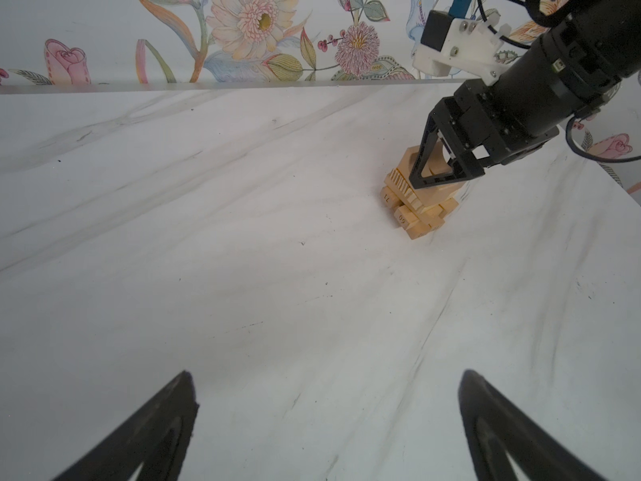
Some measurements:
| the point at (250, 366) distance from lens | 24.8 cm. |
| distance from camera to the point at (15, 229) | 27.2 cm. |
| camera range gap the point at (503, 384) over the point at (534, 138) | 5.9 cm. |
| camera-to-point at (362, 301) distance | 29.4 cm. |
